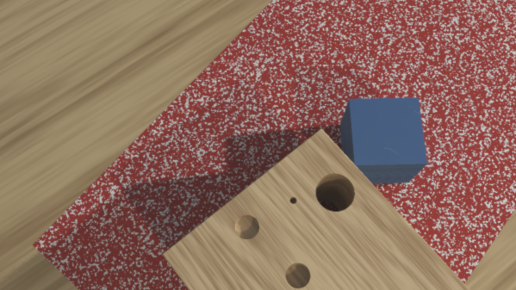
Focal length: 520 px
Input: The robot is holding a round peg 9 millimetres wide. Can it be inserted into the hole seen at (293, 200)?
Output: No
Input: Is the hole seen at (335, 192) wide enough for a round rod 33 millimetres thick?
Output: No
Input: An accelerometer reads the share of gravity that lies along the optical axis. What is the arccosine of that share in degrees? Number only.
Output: 19
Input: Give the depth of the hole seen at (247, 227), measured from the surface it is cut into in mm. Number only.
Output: 5
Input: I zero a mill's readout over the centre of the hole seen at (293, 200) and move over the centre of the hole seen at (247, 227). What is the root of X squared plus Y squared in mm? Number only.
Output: 30
